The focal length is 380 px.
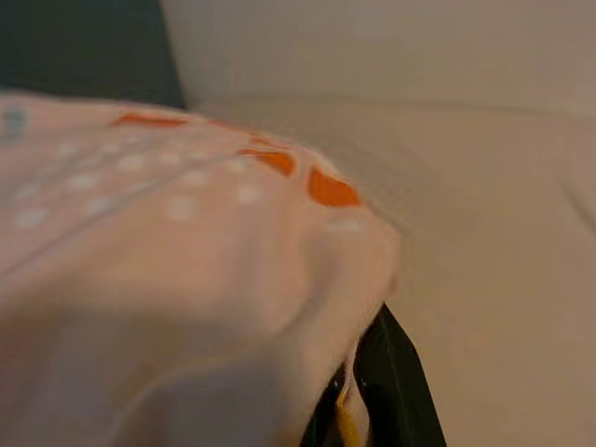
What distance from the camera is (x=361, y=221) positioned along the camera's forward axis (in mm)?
90

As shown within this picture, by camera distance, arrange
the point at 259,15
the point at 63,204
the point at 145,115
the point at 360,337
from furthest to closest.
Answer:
the point at 259,15 → the point at 145,115 → the point at 63,204 → the point at 360,337

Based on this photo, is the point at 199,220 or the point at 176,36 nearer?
the point at 199,220

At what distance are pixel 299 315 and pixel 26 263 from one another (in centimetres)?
5.9

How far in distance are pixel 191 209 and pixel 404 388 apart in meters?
0.060

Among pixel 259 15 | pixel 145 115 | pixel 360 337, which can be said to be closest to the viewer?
pixel 360 337

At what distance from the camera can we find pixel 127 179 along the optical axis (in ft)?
0.347

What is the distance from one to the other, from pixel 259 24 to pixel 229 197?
2.769 feet

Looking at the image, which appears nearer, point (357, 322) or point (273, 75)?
point (357, 322)

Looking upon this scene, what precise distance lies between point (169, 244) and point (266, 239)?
0.021 metres

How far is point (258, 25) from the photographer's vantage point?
0.823 meters

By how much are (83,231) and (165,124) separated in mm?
74

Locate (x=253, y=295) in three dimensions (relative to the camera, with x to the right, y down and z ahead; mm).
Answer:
(-9, 15, 73)

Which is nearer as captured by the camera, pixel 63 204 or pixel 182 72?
pixel 63 204

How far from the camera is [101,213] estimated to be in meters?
0.089

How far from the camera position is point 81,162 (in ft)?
0.374

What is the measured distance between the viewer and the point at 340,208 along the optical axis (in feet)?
0.322

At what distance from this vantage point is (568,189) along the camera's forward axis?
566 mm

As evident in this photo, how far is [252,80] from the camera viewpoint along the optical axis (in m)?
0.915

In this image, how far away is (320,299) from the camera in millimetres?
72

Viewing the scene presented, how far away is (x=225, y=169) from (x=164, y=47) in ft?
2.817

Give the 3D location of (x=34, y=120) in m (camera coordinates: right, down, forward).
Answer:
(-0.100, -0.037, 0.140)

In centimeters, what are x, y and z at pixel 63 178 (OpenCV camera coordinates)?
(-6.8, -1.2, 10.6)
